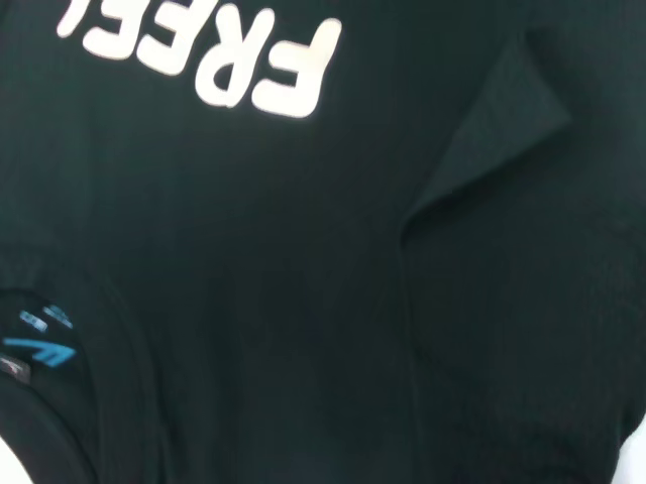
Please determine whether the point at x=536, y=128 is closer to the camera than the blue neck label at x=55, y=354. yes
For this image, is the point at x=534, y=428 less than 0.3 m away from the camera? yes
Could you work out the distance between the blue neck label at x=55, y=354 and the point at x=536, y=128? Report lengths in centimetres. Close to 22.8 cm.
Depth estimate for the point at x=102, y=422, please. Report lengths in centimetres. 26.0 cm from the camera.
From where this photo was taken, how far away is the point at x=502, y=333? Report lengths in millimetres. About 217 mm.
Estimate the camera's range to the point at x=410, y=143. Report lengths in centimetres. About 24.9 cm from the camera.
